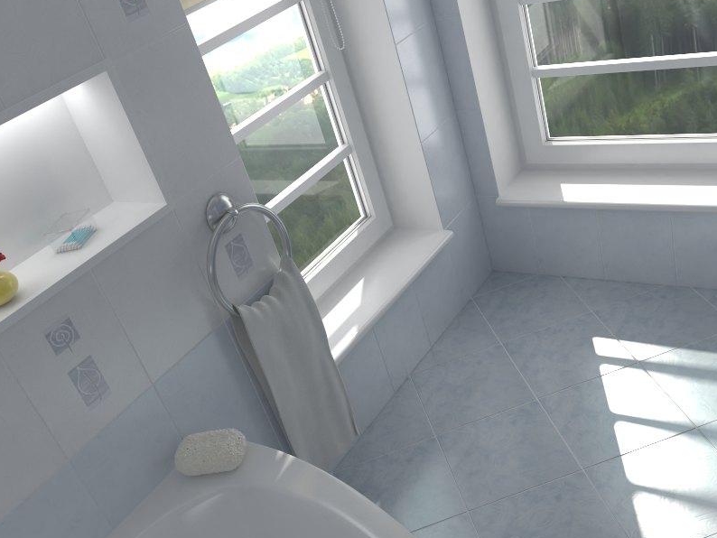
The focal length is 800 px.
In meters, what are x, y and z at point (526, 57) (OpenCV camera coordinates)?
(0.58, -0.73, 2.78)

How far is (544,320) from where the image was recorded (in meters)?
2.77

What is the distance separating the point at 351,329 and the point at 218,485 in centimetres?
75

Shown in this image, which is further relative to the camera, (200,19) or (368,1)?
(368,1)

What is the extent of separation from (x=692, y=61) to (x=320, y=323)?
4.67 feet

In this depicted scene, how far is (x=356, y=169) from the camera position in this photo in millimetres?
2733

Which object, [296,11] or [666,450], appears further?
[296,11]

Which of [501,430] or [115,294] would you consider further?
[501,430]

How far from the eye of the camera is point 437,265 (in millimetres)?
2810

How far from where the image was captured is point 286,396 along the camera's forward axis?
6.99 ft

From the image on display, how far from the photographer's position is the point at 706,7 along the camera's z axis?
2.39 metres

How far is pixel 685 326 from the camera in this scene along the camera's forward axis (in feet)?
8.28

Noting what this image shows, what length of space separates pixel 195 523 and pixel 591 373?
130 centimetres

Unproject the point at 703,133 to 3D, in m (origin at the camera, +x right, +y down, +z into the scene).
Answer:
(1.12, -0.44, 2.60)

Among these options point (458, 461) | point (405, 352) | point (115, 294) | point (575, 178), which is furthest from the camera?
point (575, 178)

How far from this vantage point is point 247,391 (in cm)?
210

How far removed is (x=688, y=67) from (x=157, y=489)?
78.6 inches

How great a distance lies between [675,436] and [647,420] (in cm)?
10

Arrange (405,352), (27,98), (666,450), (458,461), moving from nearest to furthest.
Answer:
(27,98)
(666,450)
(458,461)
(405,352)

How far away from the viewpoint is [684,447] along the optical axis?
2.10 m

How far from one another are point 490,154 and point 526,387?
86cm

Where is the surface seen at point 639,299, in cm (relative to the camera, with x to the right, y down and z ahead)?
(96, 10, 272)

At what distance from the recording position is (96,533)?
1.76 metres
